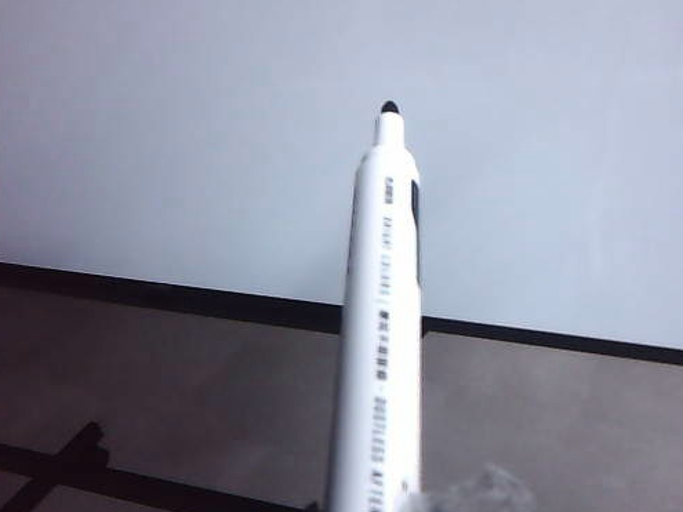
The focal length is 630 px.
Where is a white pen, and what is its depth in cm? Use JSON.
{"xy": [375, 434], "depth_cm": 9.8}
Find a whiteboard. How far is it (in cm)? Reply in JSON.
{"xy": [636, 116], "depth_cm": 42.7}
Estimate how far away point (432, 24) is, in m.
0.44
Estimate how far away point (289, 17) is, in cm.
46.5
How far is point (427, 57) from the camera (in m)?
0.45
